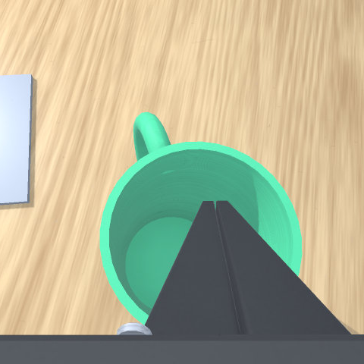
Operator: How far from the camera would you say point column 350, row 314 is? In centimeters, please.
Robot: Approximately 22.1 centimeters.
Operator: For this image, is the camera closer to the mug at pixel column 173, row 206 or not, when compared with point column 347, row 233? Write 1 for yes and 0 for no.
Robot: 1
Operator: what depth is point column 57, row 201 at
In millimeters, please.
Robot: Approximately 222 millimeters.
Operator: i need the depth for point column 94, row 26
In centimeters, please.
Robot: It's about 27.2 centimeters away.
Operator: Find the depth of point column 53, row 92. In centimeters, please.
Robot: That's 24.8 centimeters.
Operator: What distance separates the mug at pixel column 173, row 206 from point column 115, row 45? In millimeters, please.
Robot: Around 152 millimeters.
